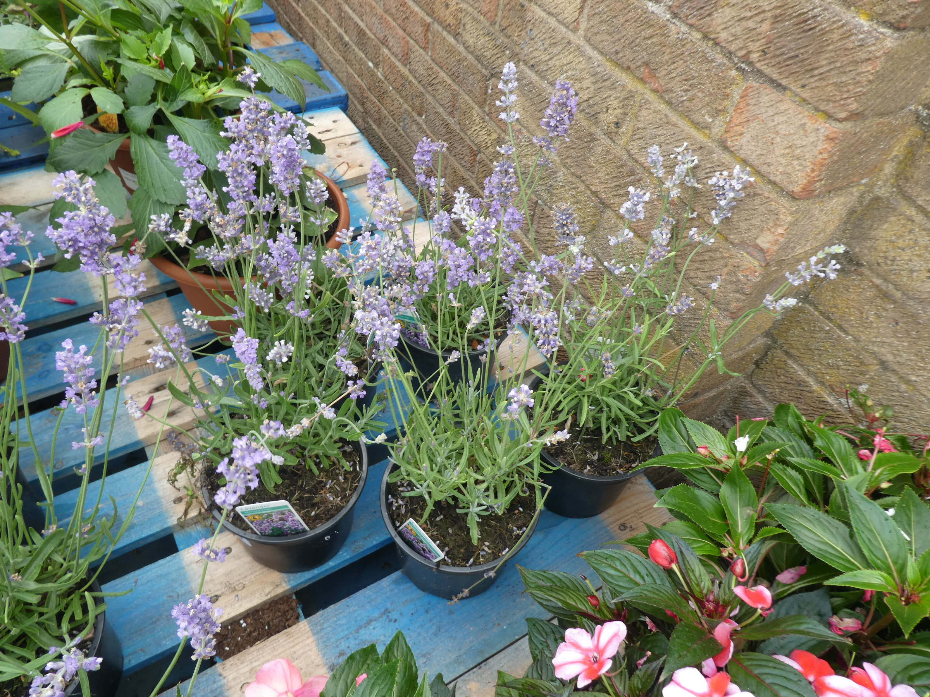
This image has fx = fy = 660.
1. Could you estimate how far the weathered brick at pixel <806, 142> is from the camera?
64.0 cm
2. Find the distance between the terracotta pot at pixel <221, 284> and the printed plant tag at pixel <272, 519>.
34.5 cm
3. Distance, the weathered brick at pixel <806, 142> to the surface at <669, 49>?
18.9 cm
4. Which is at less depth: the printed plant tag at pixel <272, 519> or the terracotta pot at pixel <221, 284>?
The printed plant tag
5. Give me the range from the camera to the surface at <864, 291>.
73.4 cm
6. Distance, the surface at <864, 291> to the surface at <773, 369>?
15.5 cm
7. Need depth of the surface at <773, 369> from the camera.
85.0 cm
